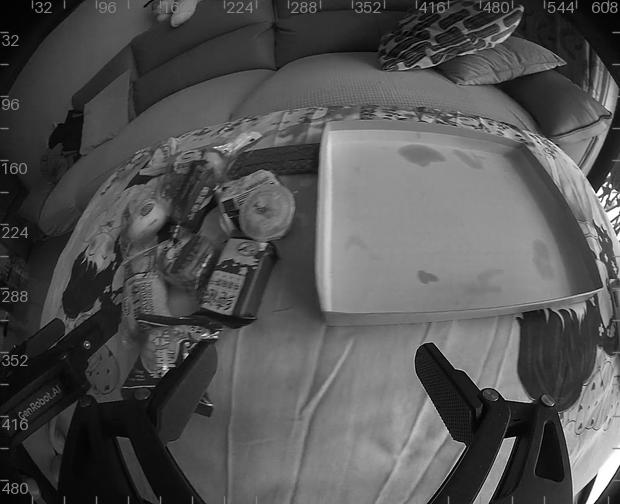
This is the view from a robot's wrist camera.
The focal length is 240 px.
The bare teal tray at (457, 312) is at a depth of 14.1 centimetres.
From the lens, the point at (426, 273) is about 17.0 centimetres away.
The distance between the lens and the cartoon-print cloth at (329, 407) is 13.8 centimetres.
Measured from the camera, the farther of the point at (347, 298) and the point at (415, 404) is the point at (347, 298).
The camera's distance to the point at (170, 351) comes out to 12.8 centimetres.
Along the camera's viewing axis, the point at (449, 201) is 19.9 centimetres out.
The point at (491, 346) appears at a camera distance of 13.5 centimetres.
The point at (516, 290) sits 14.8 centimetres from the camera.
